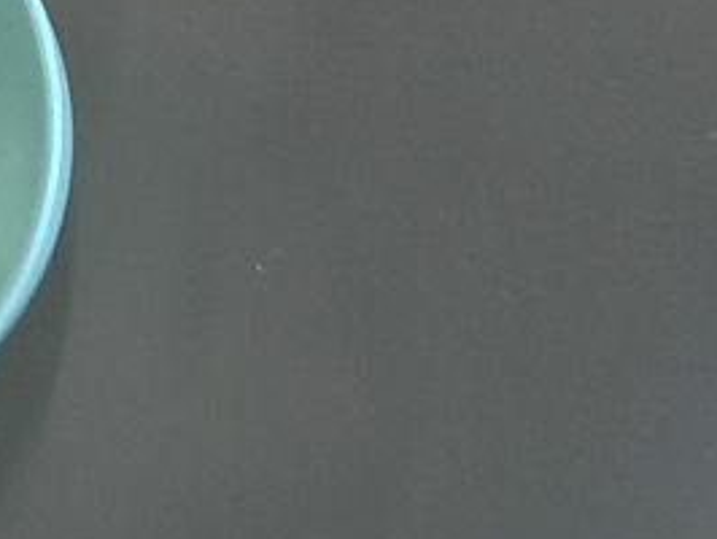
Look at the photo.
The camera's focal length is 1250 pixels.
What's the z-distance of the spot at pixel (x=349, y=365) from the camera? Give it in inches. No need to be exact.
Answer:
11
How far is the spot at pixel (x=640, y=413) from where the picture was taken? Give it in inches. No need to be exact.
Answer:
11
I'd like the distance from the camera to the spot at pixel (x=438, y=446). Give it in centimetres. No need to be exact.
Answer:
28
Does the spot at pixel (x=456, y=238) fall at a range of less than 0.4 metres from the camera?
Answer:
Yep
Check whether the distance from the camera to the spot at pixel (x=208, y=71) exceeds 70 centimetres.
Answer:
Nope
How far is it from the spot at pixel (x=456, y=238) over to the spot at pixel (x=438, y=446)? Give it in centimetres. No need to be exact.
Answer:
5
